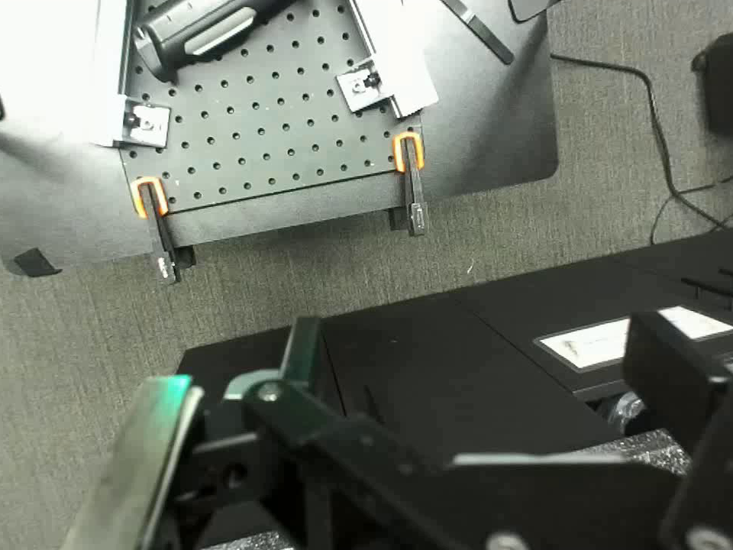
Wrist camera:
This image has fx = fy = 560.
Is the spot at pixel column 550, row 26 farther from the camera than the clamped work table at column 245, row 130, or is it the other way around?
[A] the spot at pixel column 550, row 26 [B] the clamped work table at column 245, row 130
A
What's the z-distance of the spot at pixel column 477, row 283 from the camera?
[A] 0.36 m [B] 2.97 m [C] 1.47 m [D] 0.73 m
C
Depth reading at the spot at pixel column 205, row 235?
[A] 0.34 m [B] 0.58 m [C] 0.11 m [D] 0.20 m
B
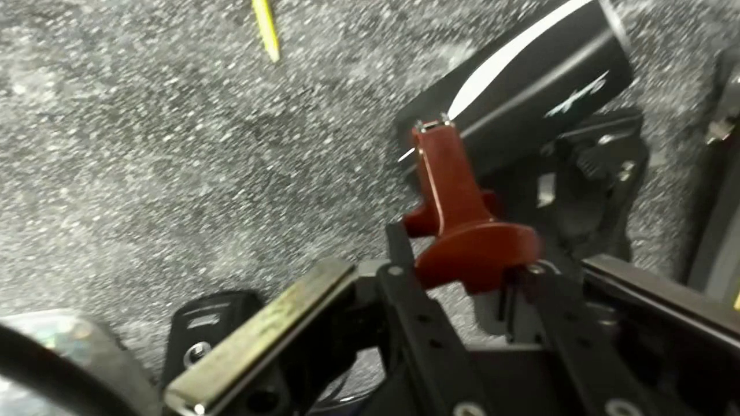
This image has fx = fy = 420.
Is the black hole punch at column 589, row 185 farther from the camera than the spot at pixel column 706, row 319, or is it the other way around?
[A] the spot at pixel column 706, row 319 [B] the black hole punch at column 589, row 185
B
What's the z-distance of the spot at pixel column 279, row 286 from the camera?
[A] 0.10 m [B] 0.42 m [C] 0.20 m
B
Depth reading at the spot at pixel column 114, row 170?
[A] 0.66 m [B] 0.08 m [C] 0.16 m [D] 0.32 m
D
